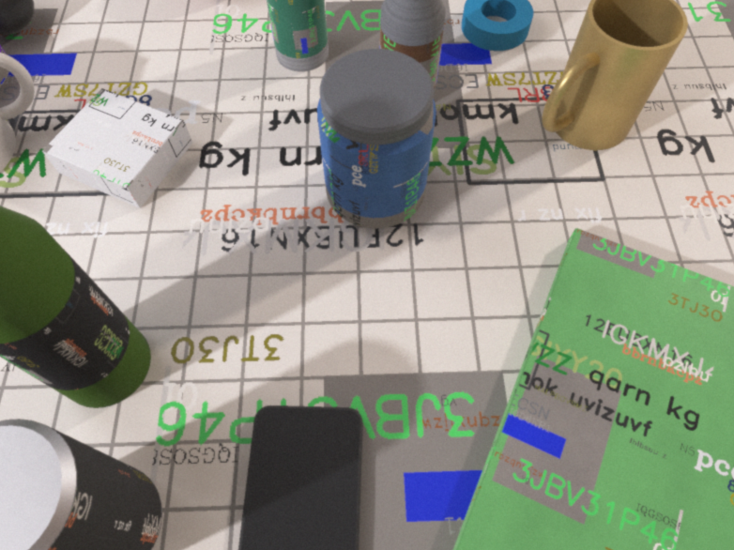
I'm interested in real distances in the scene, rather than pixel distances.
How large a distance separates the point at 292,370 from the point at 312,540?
0.349ft

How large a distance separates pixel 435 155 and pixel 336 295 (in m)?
0.149

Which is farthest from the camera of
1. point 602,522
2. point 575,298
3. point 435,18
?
point 435,18

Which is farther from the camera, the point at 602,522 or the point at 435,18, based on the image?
the point at 435,18

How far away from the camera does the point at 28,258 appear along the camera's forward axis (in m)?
0.259

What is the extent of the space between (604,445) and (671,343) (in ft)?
0.284

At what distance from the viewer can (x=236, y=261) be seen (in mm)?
429

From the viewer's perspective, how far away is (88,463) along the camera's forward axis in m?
0.263

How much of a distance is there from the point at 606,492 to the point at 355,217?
0.242 meters

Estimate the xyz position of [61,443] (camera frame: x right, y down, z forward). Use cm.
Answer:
(-13.2, 7.3, 25.0)

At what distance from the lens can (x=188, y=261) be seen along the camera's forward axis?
429mm

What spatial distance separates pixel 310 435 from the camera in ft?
1.182

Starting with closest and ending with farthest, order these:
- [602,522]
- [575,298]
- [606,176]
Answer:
[602,522] < [575,298] < [606,176]

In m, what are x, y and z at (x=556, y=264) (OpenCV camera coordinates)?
(0.139, -0.008, 0.426)

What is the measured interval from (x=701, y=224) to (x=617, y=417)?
183 millimetres

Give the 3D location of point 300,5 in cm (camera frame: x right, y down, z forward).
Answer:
(-5.3, -21.5, 46.1)

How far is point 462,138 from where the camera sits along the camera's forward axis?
48.3 centimetres

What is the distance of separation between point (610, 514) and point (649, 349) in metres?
0.109

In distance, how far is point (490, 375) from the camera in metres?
0.386

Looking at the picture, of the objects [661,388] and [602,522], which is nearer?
[602,522]

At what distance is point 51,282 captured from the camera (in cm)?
27.2

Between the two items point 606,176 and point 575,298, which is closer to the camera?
point 575,298

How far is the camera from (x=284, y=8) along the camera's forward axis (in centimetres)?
46.4
